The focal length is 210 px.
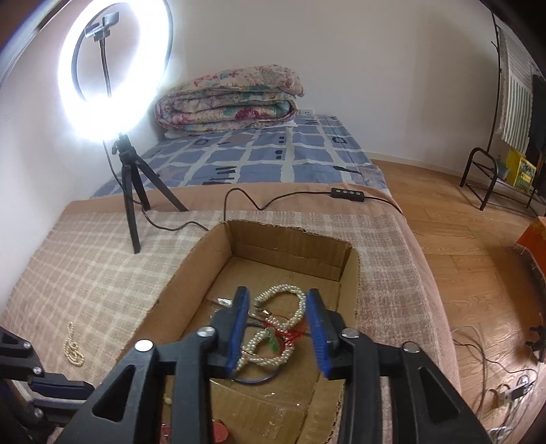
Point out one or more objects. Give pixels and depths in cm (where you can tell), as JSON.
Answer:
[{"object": "box", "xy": [191, 273], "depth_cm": 22.0}, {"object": "wooden floor", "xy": [461, 256]}, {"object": "small pearl string", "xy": [72, 347]}, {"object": "black tripod", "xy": [128, 193], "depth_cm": 29.3}, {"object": "folded quilt", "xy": [232, 99], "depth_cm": 81.9}, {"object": "pearl necklace", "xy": [297, 307]}]

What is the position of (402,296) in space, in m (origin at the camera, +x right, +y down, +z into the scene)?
(0.162, 0.074, 0.224)

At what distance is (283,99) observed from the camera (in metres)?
0.810

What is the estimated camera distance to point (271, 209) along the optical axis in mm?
381

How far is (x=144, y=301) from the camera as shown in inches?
9.55

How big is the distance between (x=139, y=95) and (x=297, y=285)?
3.764ft

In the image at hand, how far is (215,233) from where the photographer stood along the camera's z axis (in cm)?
25.1

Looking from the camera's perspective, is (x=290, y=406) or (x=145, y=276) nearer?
(x=290, y=406)

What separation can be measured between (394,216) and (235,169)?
42.7 centimetres

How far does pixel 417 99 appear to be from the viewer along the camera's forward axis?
999 mm

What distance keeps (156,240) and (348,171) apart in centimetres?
49.4

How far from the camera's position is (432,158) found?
1.270m

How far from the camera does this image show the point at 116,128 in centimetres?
63.9

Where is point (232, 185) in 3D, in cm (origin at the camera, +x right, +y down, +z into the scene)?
(-9.2, -11.5, 45.2)

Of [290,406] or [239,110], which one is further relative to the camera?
[239,110]

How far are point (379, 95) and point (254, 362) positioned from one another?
1585 millimetres

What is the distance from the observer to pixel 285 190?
42.9cm

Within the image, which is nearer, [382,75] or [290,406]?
[290,406]
